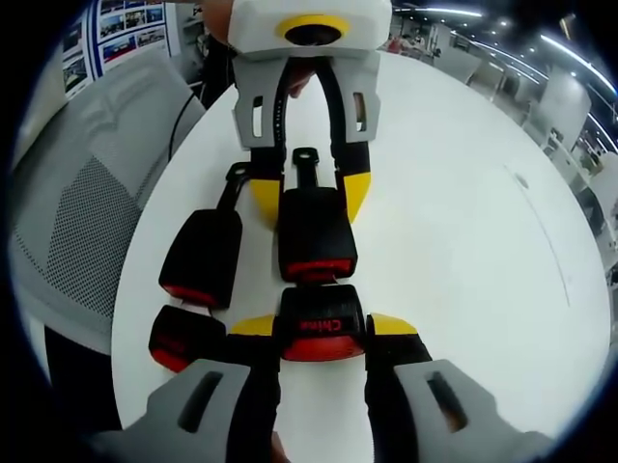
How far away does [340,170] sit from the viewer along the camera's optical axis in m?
0.140

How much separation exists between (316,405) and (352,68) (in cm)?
21.8

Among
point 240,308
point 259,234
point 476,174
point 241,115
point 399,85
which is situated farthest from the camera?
point 399,85

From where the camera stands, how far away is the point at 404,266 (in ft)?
0.515

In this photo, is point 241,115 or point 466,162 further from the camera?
point 466,162

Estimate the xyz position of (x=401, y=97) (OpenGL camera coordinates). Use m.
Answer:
(0.179, 0.276, -0.328)

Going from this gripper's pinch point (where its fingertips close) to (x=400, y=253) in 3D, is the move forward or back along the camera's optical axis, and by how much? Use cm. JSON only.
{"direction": "forward", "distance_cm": 3.7}

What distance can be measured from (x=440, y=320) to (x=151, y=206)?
1.053 ft

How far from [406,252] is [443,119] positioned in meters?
0.322

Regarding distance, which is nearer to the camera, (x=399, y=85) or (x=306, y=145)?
(x=306, y=145)

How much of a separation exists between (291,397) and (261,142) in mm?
169

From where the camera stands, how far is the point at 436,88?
406 mm

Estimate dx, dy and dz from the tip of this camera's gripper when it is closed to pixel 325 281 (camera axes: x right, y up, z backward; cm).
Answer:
(0.3, 3.0, -0.4)

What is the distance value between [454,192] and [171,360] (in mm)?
303

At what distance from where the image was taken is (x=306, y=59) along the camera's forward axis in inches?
3.99

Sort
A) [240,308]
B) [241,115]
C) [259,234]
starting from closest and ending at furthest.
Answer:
[241,115], [240,308], [259,234]

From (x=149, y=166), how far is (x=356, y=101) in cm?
30.9

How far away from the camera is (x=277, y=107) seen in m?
0.108

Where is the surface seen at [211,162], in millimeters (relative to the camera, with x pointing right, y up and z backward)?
(-130, 88, -227)

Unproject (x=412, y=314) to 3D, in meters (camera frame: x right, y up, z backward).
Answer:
(0.077, -0.065, -0.137)

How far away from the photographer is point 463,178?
0.211 meters

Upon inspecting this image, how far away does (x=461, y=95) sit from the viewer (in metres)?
0.411

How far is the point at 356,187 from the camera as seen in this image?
0.483ft

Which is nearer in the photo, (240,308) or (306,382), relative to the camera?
(306,382)

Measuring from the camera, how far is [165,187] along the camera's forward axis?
0.669 ft

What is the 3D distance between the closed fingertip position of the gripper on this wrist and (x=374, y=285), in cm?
5.3

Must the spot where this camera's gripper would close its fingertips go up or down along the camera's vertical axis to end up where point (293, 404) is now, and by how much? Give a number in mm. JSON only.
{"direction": "down", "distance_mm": 53}
